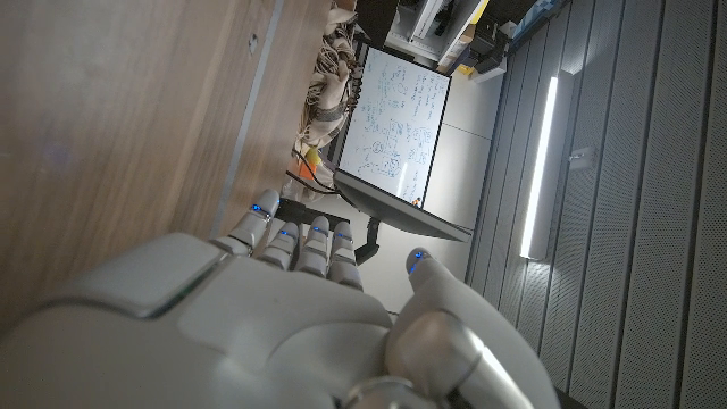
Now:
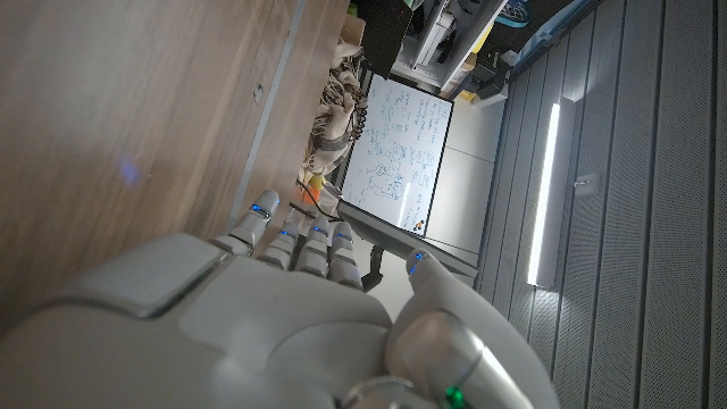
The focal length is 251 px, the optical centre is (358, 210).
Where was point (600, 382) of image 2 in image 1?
[585, 345]
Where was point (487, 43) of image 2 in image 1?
[486, 14]
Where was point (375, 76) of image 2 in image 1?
[370, 50]
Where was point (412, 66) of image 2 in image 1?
[409, 39]
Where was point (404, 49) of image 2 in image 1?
[401, 21]
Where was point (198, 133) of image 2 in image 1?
[199, 71]
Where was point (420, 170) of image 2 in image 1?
[417, 148]
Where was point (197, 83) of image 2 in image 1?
[196, 19]
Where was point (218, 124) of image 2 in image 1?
[217, 66]
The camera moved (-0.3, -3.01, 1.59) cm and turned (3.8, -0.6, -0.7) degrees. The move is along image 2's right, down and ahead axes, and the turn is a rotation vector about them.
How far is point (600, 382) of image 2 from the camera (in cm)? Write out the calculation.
Match in image 1: (585, 345)
Lens distortion: small, but non-square pixels can throw off triangulation
Depth ≈ 122.9 cm
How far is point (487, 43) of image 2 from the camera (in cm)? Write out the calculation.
Match in image 1: (486, 14)
Lens distortion: small, but non-square pixels can throw off triangulation
Depth ≈ 212.2 cm
